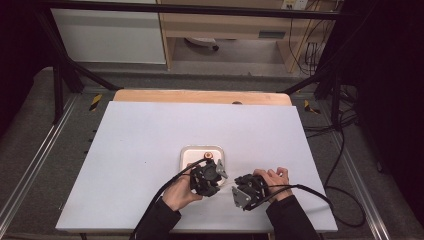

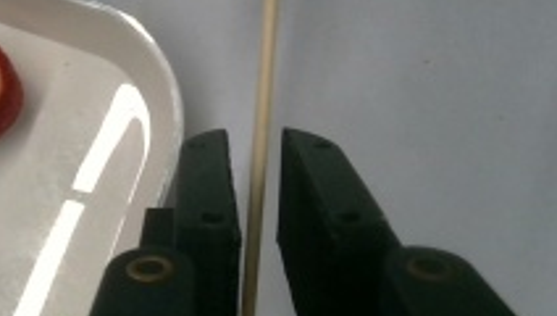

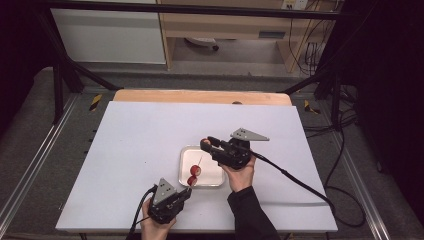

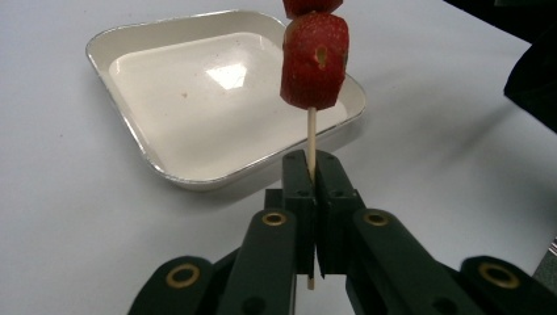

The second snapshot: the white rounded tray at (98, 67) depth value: 14.1 centimeters
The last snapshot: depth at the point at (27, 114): 16.2 centimeters
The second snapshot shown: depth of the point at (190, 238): 7.2 centimeters
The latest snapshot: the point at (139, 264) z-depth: 12.2 centimeters
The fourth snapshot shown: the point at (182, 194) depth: 14.6 centimeters
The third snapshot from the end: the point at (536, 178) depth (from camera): 15.3 centimeters
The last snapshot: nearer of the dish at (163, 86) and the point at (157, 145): The point at (157, 145)
